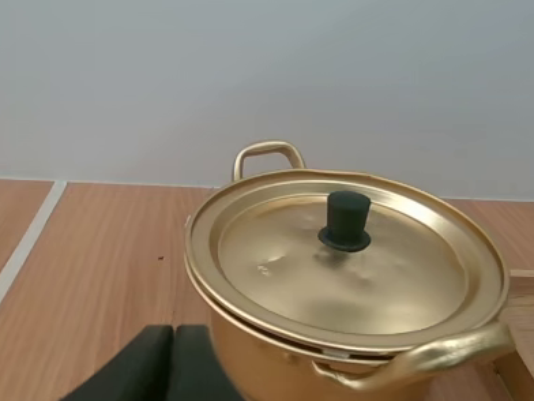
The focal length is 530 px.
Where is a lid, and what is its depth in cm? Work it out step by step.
Pixel: (286, 250)
Endpoints: (198, 210), (495, 314)
Size in pixels = sqrt((495 - 198)**2 + (314 - 210)**2) = 315 px
Real size ~ 16.8 cm
Distance = focal length * real size / size in pixels = 530 * 16.8 / 315 = 28.3 cm
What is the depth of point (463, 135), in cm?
47.4
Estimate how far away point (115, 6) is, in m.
0.42
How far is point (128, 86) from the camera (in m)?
0.45
